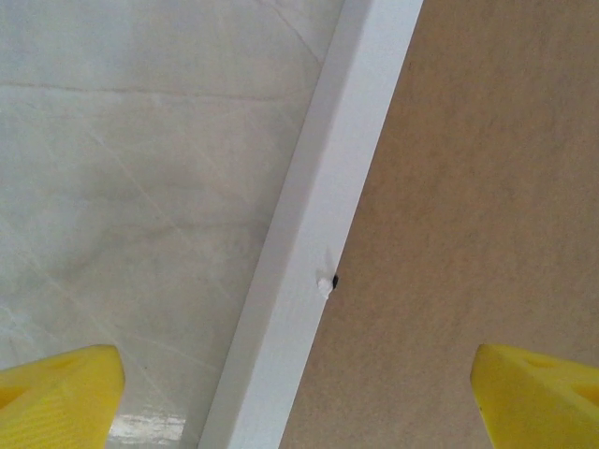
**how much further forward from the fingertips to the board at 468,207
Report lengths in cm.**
9.0 cm

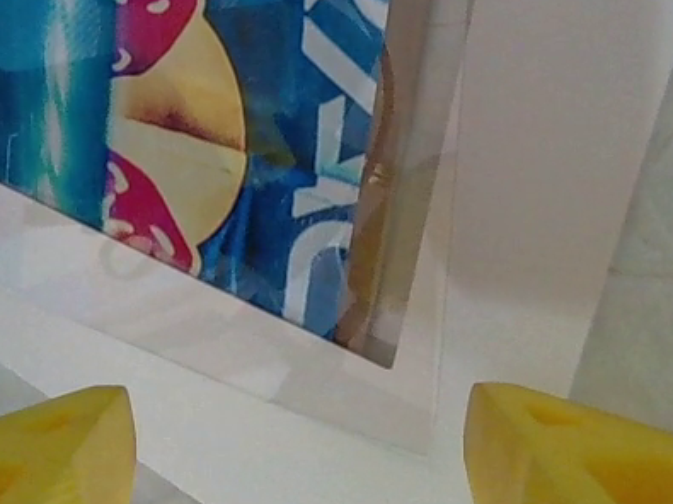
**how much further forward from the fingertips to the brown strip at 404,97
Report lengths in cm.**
2.4 cm

